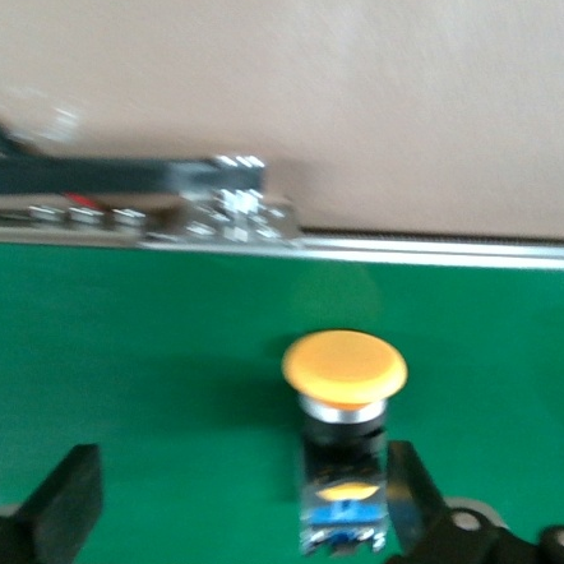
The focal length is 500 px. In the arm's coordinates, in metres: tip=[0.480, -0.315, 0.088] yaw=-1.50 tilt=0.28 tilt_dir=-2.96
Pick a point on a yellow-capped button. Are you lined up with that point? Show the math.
Yellow-capped button: at (345, 445)
Spot straight below the gripper: (247, 398)
Error right in the image ≈ 0.034 m
Error up in the image ≈ -0.008 m
Image right, in the arm's axes = (cos(yaw), sin(yaw)) = (cos(-1.50), sin(-1.50)) = (0.071, -0.997)
Image up, in the arm's axes = (-sin(yaw), cos(yaw)) = (0.997, 0.071)
Move = error right × image right + error up × image up = 0.034 × (0.071, -0.997) + (-0.008) × (0.997, 0.071) = (-0.006, -0.034) m
Target = tip + move = (0.480, -0.315) + (-0.006, -0.034) = (0.474, -0.349) m
Distance to move = √((-0.006)² + (-0.034)²) = 0.035 m
Lined up (within 0.02 m)? 0.035 ≥ 0.02, so no
